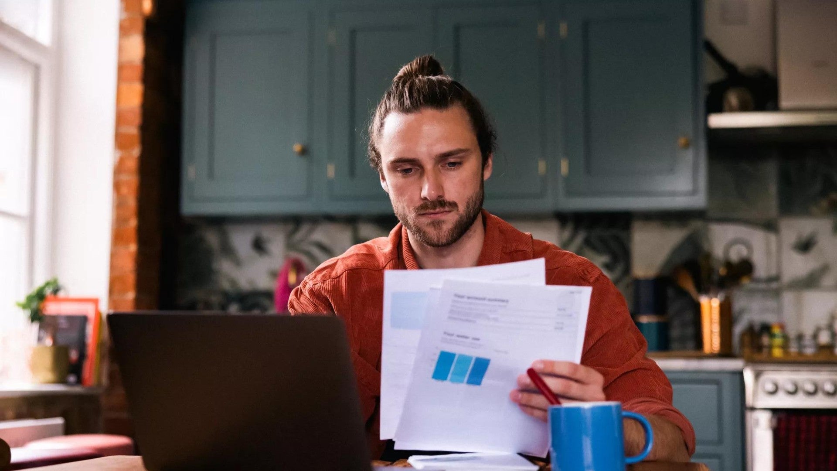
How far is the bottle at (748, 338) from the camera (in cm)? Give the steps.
Edge pixels: (750, 322), (749, 357)
Actual size ≈ 13.8 cm
Apparent size = √((750 − 749)² + (357 − 322)²) = 35 px
Focal length ≈ 840 px
Distance = focal length × actual size / apparent size = 840 × 13.8 / 35 = 331.2 cm
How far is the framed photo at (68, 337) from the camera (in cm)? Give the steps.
Edge pixels: (83, 297), (83, 385)
Actual size ≈ 31.5 cm
Apparent size = 385 − 297 = 88 px
Distance = focal length × actual size / apparent size = 840 × 31.5 / 88 = 300.7 cm
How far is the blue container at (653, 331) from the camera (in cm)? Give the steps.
Edge pixels: (651, 314), (651, 351)
Actual size ≈ 14.1 cm
Apparent size = 351 − 314 = 37 px
Distance = focal length × actual size / apparent size = 840 × 14.1 / 37 = 320.1 cm
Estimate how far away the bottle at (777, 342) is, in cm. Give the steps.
Edge pixels: (778, 322), (778, 358)
Actual size ≈ 13.7 cm
Apparent size = 358 − 322 = 36 px
Distance = focal length × actual size / apparent size = 840 × 13.7 / 36 = 319.7 cm
